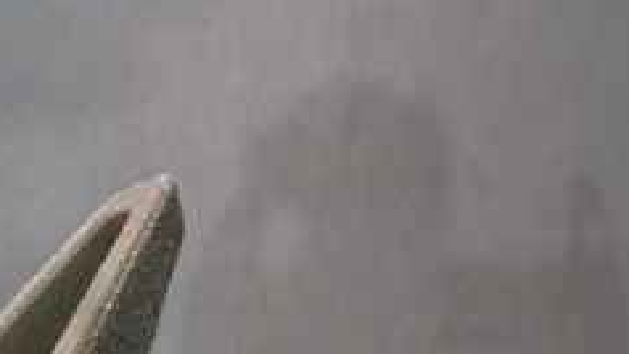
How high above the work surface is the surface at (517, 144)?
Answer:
0.0cm.
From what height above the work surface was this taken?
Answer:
24.8cm.
